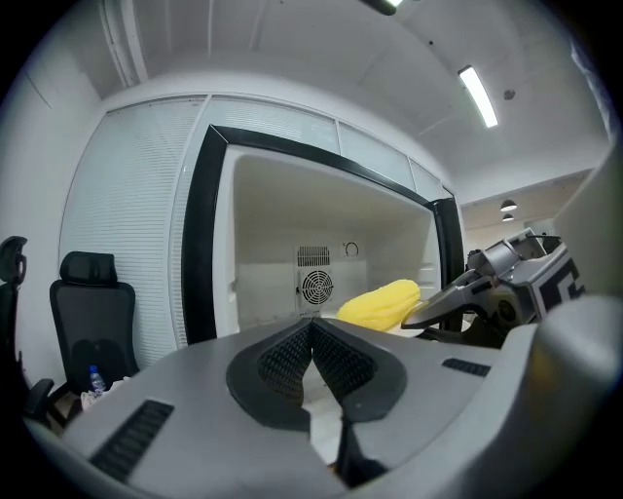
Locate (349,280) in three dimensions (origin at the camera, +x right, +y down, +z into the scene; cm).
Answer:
(10.0, 8.4, 37.1)

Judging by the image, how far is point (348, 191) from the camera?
16.2cm

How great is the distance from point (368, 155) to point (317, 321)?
56.95 inches

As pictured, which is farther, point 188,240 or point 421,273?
point 421,273

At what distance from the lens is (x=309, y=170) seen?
0.402 feet

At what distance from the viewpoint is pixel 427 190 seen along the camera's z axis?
61.86 inches

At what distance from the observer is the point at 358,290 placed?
14.96 inches

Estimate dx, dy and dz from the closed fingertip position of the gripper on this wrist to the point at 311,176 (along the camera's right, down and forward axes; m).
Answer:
(-0.008, -0.121, 0.022)

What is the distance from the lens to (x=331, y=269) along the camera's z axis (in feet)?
1.15

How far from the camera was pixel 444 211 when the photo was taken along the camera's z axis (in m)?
0.23

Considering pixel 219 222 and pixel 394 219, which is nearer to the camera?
pixel 219 222

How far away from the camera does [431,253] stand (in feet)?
0.81

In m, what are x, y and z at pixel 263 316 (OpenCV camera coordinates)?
(-0.093, 0.132, 0.261)

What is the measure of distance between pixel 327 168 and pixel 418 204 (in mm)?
188

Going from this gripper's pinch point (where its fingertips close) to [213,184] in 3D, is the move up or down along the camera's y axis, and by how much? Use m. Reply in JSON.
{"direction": "up", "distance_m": 0.095}

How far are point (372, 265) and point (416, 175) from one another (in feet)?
5.96

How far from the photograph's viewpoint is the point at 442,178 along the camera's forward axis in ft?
6.46

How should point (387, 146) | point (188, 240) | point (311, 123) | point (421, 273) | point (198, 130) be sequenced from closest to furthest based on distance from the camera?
point (188, 240), point (421, 273), point (198, 130), point (311, 123), point (387, 146)

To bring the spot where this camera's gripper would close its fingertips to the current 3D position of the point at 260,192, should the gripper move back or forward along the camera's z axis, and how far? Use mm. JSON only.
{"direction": "forward", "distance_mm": 30}

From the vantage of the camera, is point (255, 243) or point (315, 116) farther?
point (315, 116)

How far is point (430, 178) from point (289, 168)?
256.9 cm

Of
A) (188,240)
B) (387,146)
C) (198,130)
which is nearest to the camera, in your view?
(188,240)

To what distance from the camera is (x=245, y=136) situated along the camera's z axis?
0.313ft

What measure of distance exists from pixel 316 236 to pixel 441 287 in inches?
11.46

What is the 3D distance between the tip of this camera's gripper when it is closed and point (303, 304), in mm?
207

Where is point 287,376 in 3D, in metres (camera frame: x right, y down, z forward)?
(-0.015, 0.080, 0.073)

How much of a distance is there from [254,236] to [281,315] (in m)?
0.17
